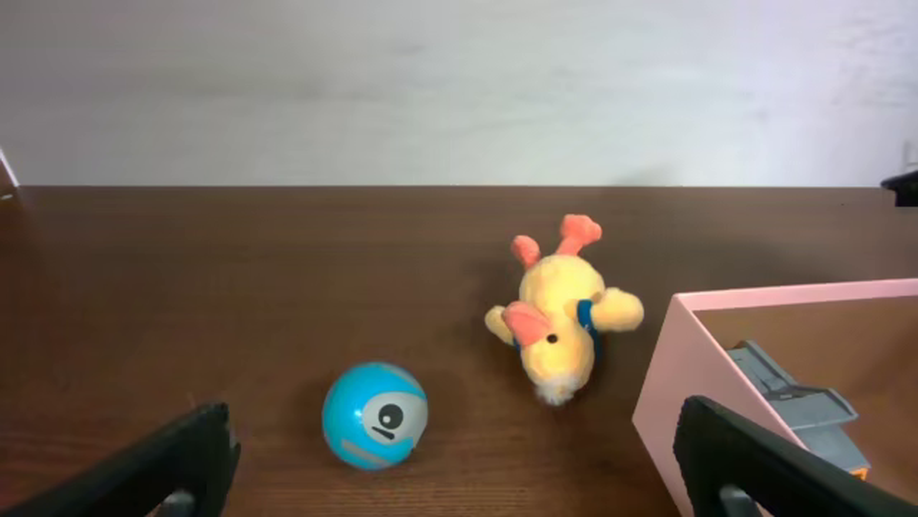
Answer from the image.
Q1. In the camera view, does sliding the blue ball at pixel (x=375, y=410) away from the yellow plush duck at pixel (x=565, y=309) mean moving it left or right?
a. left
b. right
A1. a. left

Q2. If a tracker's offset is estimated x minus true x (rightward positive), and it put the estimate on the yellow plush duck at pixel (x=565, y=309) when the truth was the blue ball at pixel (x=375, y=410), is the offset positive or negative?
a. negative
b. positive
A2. b. positive

